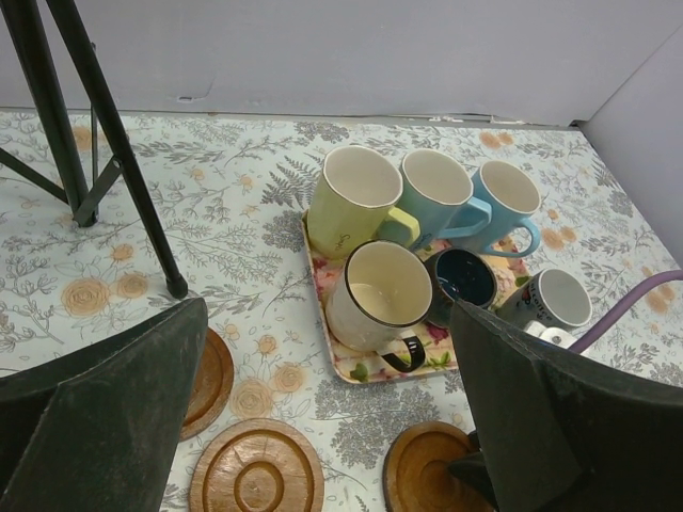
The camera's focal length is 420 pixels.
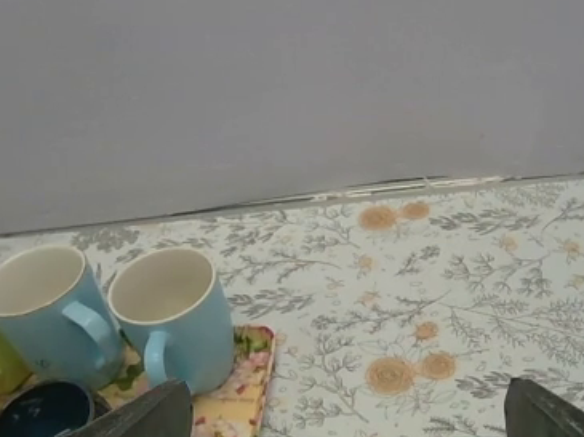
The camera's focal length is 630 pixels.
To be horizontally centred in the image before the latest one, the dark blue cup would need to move left.
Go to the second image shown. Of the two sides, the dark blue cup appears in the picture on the left.
